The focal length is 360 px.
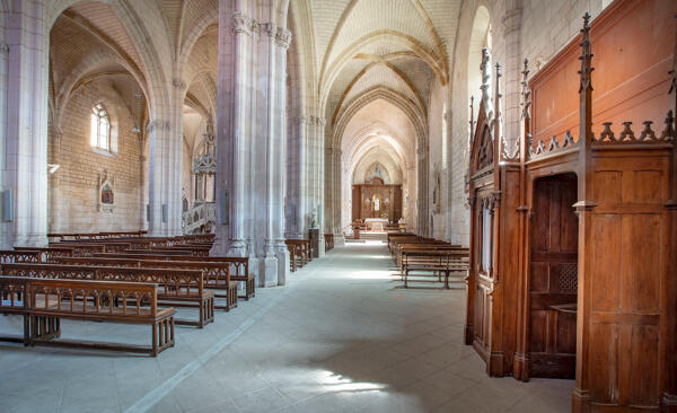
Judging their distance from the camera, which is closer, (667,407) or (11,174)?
(667,407)

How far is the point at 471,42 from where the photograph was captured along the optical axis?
533 inches

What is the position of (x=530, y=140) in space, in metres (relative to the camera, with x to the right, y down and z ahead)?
(2.07, -0.71, 3.83)

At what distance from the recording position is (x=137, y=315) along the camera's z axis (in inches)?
167

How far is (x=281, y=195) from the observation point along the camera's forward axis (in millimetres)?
9867

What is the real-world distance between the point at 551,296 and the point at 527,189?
4.00 ft

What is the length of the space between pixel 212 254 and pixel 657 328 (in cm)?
860

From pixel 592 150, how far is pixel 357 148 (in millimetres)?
42241

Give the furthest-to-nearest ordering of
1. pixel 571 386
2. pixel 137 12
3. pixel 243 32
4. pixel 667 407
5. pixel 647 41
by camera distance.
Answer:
pixel 137 12 → pixel 243 32 → pixel 647 41 → pixel 571 386 → pixel 667 407

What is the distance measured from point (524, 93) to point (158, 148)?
16.7 m

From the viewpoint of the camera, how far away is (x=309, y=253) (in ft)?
50.4

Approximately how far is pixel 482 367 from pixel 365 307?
303 cm

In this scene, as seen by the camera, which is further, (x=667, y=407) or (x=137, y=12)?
(x=137, y=12)

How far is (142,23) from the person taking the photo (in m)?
15.0

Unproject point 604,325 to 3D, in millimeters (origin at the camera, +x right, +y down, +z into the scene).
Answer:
(2274, 1019, 3039)

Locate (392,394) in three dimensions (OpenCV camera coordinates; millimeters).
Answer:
(504, 1767, 3340)

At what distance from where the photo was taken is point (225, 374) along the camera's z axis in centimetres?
373

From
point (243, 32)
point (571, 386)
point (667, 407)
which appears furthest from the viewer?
point (243, 32)

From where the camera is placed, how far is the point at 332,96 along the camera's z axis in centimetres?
2564

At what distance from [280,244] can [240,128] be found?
3247 mm

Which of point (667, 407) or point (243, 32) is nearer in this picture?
point (667, 407)

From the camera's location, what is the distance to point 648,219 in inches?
116

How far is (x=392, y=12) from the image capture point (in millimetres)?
17703
